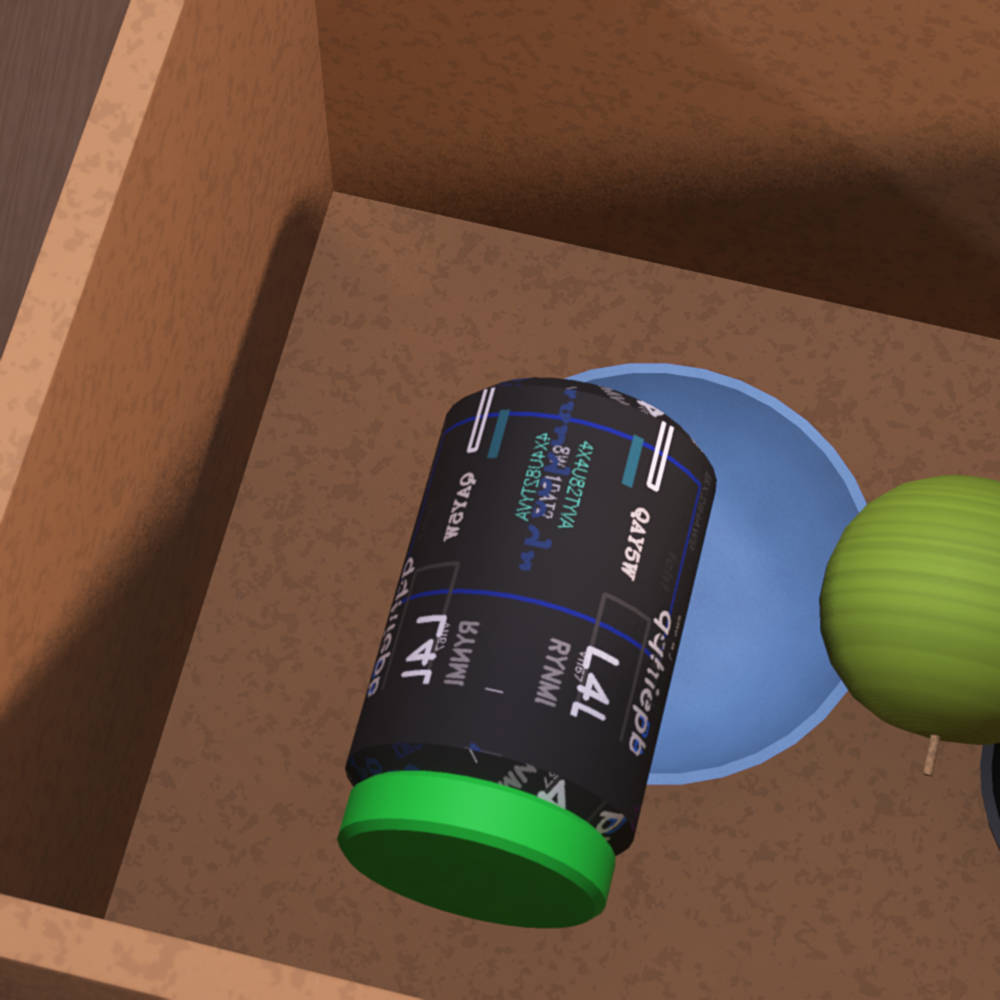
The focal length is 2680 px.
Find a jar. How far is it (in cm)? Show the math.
Position in the image: (528, 654)
Endpoints: (457, 914), (608, 388)
Size in the image = √((608 − 457)² + (914 − 388)²) = 547 px
Physical size ≈ 13.7 cm
Depth = focal length × physical size ÷ size in the image = 2680 × 13.7 ÷ 547 = 67.1 cm
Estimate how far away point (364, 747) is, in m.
0.644
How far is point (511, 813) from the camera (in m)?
0.623
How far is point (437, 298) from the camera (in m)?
0.792
